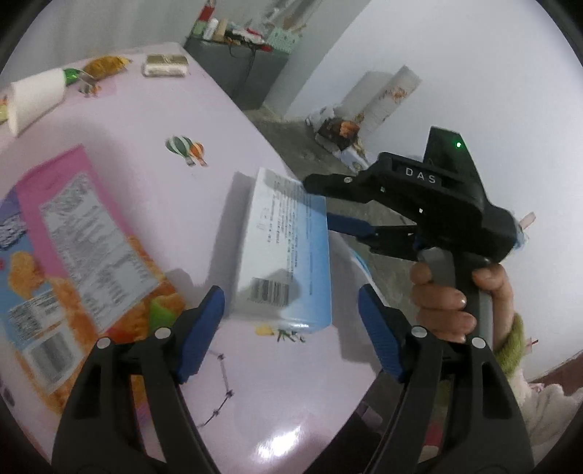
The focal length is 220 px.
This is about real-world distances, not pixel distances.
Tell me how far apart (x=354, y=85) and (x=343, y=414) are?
1.87 m

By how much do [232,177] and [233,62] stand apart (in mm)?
925

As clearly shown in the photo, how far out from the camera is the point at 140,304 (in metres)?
0.11

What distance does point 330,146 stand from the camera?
1.38 m

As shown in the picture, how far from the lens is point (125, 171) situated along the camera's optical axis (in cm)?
15.6

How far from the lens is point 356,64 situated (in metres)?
1.17

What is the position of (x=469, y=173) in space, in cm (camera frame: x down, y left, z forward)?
(-4.7, -14.0, 13.2)

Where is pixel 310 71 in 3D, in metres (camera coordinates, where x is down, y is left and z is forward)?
(-0.937, -0.103, 1.058)

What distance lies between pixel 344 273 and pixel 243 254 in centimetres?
12.1

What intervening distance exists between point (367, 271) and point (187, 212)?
0.20m

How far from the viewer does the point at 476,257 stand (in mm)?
122

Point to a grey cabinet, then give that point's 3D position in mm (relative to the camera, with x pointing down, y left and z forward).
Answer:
[251,73], at (-804, 205, 915)

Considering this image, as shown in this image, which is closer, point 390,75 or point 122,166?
point 122,166

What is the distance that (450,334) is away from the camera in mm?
117

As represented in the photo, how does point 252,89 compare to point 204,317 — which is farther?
point 252,89

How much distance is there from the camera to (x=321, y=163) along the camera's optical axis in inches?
50.33

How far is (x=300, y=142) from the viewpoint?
1.29 m

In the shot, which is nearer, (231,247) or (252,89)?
(231,247)

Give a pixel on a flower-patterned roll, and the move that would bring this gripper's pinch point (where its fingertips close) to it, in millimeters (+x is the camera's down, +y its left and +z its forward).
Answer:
[390, 98], offset (-909, -636, 1042)
